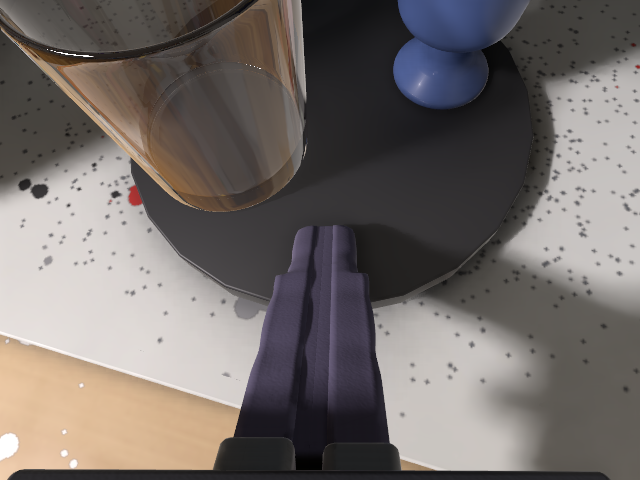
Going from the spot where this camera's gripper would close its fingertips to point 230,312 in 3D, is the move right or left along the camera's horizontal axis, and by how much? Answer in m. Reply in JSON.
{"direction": "left", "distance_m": 0.040}

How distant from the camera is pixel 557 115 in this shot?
208 mm

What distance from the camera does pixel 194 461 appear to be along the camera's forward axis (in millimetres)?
170

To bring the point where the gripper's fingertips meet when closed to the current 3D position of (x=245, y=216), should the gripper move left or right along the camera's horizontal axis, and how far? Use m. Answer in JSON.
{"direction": "left", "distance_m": 0.033}

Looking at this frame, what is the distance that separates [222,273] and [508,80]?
0.150m

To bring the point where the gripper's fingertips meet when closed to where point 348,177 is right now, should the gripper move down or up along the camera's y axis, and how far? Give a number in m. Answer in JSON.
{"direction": "up", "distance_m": 0.028}

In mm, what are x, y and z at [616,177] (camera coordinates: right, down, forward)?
(131, -28, 195)

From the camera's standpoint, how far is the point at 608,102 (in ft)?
0.684

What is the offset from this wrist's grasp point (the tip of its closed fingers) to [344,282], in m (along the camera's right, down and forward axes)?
(0.005, 0.010, -0.044)

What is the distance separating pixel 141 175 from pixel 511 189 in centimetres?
15.5

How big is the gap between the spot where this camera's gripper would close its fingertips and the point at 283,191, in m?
0.033

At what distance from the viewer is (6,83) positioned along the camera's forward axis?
0.771ft

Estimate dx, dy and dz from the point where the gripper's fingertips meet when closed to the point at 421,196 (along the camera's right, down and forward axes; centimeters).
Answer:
(3.9, -2.0, 1.1)

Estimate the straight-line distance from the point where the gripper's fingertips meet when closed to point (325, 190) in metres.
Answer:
0.027

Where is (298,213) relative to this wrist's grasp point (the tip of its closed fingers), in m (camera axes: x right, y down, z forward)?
(-0.011, -0.013, 0.012)

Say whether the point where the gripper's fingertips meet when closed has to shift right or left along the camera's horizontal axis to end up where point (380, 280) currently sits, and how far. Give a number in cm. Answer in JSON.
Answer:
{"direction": "right", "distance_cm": 2.1}

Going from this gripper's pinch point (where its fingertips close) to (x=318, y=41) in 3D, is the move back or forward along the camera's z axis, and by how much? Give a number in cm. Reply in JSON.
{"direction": "forward", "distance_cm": 4.3}

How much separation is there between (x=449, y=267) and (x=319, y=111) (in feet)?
0.292

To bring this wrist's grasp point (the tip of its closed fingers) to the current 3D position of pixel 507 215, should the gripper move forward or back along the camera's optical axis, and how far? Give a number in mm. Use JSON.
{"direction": "forward", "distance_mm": 23}

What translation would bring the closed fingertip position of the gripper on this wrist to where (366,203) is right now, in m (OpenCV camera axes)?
(0.017, -0.017, 0.012)
